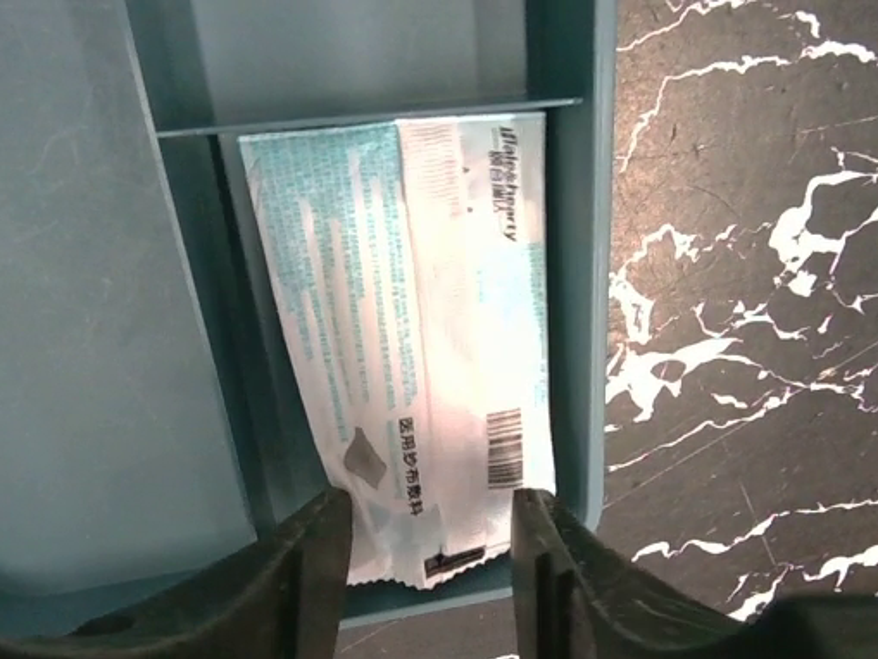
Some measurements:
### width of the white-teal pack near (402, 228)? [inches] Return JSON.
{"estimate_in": 2.0}

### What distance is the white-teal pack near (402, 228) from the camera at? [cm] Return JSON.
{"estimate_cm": 12.8}

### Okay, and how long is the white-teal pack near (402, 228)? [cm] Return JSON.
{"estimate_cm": 10.0}

